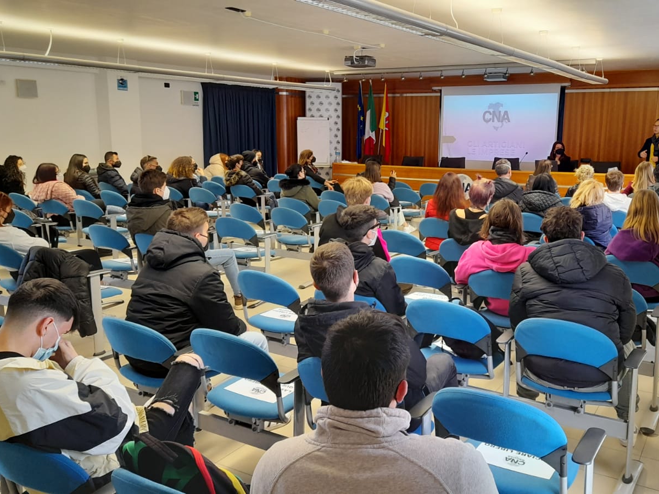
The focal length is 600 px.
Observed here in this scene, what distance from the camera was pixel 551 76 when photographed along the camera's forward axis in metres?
13.4

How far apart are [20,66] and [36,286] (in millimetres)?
10811

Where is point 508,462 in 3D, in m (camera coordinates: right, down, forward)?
(0.70, 0.84, 2.28)

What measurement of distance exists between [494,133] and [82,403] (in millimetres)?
13847

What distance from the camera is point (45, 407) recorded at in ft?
6.13

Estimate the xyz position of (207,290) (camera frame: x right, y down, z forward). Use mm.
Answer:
(-632, 224, 3135)

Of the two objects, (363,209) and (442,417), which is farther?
(363,209)

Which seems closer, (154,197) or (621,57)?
(154,197)

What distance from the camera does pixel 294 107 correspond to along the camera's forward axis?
16.5 metres

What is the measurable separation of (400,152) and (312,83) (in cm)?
308

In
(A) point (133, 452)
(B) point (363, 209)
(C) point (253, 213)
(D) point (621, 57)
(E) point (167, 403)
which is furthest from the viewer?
(D) point (621, 57)

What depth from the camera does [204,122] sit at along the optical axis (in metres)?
14.8

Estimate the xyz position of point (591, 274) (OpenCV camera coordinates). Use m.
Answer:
(1.28, 0.14, 2.84)

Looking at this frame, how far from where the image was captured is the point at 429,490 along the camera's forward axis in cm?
119

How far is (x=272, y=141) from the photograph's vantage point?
1628 cm

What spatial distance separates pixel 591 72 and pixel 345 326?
43.6ft

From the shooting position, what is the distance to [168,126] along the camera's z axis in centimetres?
1405

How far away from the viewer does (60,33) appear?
8.96 metres

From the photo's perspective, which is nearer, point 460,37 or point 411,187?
point 460,37

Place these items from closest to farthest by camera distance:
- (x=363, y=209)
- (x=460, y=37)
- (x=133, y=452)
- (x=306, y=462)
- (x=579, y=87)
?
(x=306, y=462) < (x=133, y=452) < (x=363, y=209) < (x=460, y=37) < (x=579, y=87)

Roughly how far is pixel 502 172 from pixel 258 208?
4.35 metres

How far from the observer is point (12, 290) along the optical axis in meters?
4.96

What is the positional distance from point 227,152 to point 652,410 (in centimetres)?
1300
